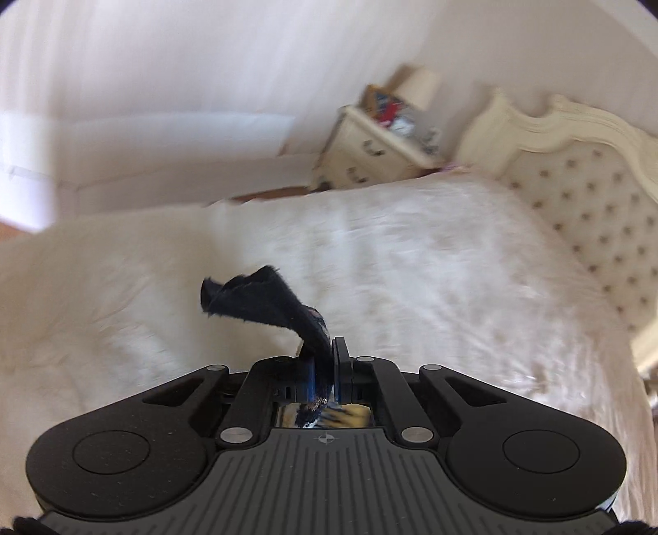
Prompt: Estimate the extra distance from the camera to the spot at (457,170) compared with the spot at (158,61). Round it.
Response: The gap is 24 in.

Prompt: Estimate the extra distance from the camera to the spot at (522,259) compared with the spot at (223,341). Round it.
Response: The gap is 25 in.

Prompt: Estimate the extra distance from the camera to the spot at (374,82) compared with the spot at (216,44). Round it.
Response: The gap is 27 in.

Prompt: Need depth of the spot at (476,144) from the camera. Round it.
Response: Its depth is about 55 in.

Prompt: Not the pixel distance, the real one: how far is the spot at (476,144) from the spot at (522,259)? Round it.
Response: About 33 in, straight-line.

